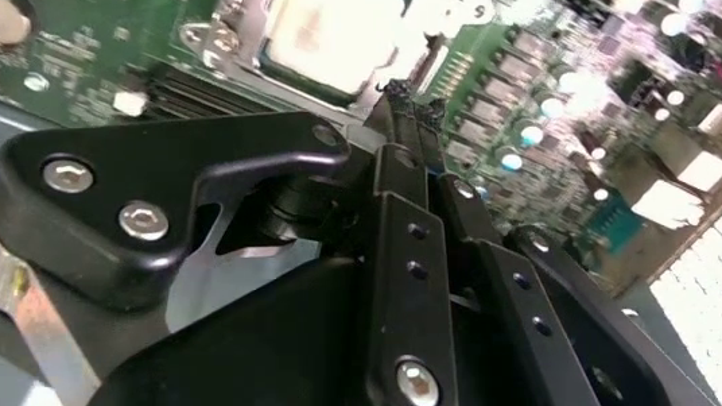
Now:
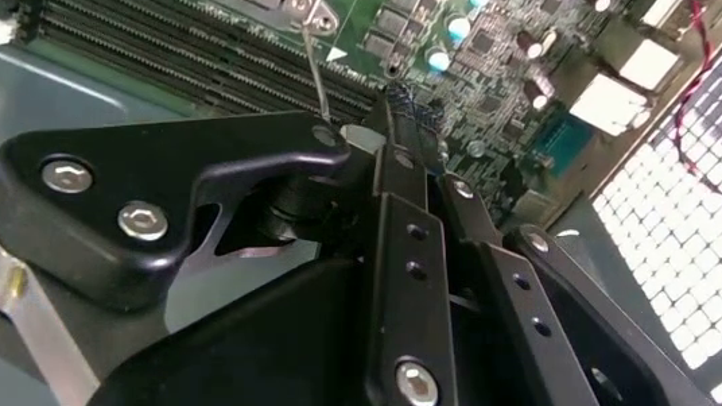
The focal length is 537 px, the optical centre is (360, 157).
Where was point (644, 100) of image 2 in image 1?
[697, 198]
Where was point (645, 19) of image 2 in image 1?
[699, 125]
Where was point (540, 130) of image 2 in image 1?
[596, 212]
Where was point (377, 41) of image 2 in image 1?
[457, 145]
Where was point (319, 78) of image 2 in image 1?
hidden
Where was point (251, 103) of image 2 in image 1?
hidden
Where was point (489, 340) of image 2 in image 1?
on the gripper
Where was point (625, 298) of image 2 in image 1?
hidden
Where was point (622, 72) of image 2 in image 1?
[681, 177]
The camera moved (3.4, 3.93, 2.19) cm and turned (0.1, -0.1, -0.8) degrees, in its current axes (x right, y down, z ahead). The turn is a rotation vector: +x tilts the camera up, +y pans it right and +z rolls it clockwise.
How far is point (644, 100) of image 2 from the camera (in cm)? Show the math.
In image 1: (697, 198)
Lens distortion: small
Corrected for the turn = (697, 198) rotated by (-0.1, 0.1, 0.8) degrees = (698, 204)
Parallax in y = 204 - 100 = 104 px
Pixels from centre = 204 - 157 = 47 px
Depth = (focal length × move down - pixels from centre × move ahead) / parallax = (537 × 3.93 - 47 × 2.19) / 104 = (2110.41 - 102.93) / 104 = 2007.48 / 104 = 19.3 cm
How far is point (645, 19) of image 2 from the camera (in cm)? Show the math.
In image 1: (699, 125)
Lens distortion: small
Corrected for the turn = (699, 125) rotated by (-0.1, 0.1, 0.8) degrees = (701, 131)
Parallax in y = 131 - 19 = 112 px
Pixels from centre = 131 - 157 = -26 px
Depth = (focal length × move down - pixels from centre × move ahead) / parallax = (537 × 3.93 - (-26) × 2.19) / 112 = (2110.41 - (-56.94)) / 112 = 2167.35 / 112 = 19.4 cm
